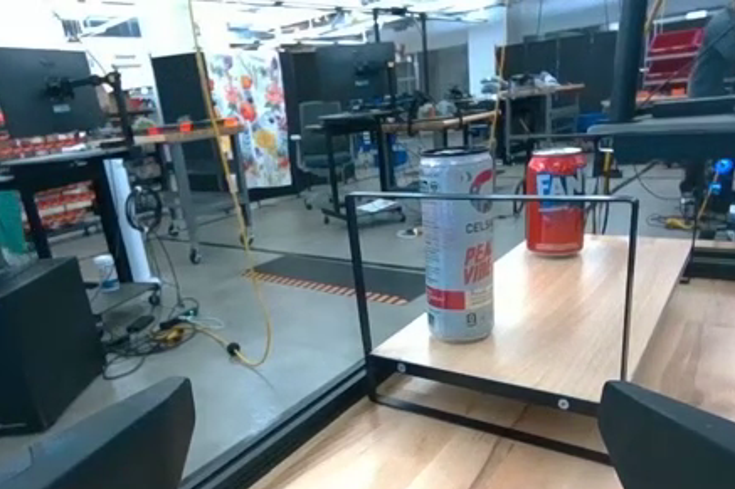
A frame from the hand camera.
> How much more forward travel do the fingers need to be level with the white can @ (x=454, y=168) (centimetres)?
32.3 cm
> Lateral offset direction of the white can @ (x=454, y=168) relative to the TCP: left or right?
Right
